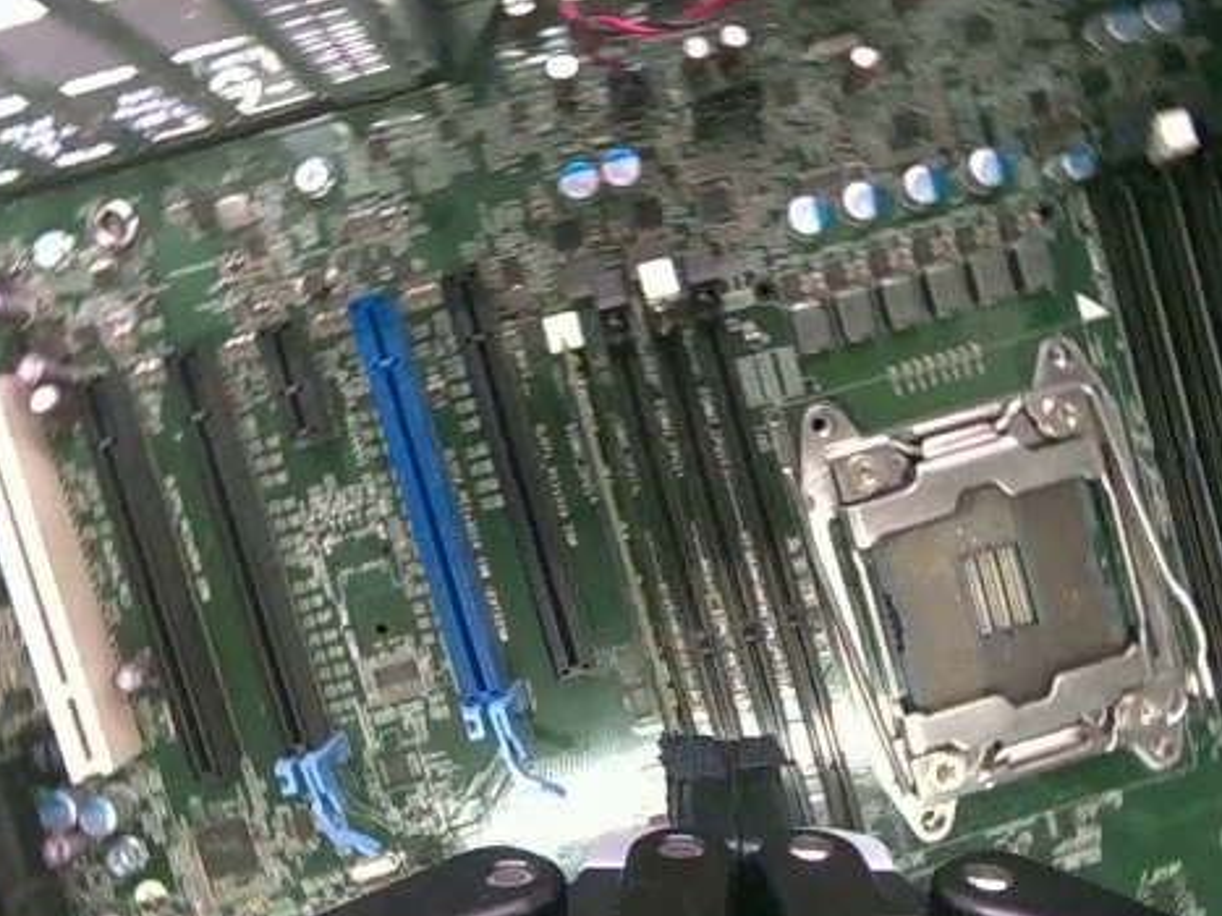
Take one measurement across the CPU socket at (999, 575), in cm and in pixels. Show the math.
True size: about 8.4 cm
Edge pixels: (949, 414), (1059, 766)
Size in the image = sqrt((1059 - 949)^2 + (766 - 414)^2) = 369 px
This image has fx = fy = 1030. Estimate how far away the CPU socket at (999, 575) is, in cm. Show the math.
Depth = focal length * true size / size in the image = 1030 * 8.4 / 369 = 23.4 cm
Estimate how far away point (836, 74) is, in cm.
23.2
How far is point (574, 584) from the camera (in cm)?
23.1
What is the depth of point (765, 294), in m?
0.23
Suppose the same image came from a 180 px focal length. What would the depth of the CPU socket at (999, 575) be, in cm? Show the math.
Depth = focal length * true size / size in the image = 180 * 8.4 / 369 = 4.1 cm
